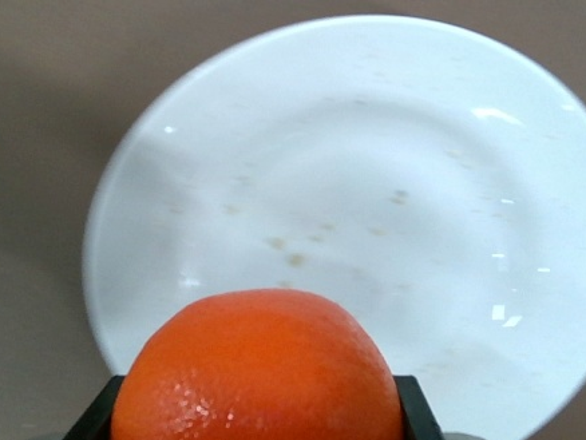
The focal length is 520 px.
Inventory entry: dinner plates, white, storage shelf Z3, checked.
Prompt: If I'm looking through this camera, how far away is the orange seen at 258,401 (millimeters)?
Response: around 118 mm

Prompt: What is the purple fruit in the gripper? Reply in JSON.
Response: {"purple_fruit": null, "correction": "The object in the gripper is orange, not purple; it looks like an orange or similar fruit."}

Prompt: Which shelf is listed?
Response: The listed storage shelf is Z3.

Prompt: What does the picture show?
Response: A gripper holds a round orange object, probably a fruit, over a white plate with a few crumbs or specks on a brownish surface.

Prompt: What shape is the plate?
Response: Round

